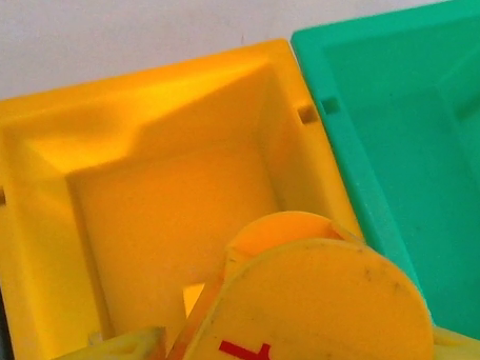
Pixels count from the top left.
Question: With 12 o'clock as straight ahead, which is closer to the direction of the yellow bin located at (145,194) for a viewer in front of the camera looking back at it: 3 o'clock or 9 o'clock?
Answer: 3 o'clock

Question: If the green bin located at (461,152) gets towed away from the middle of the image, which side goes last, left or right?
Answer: Left

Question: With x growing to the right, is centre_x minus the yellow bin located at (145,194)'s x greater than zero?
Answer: Yes

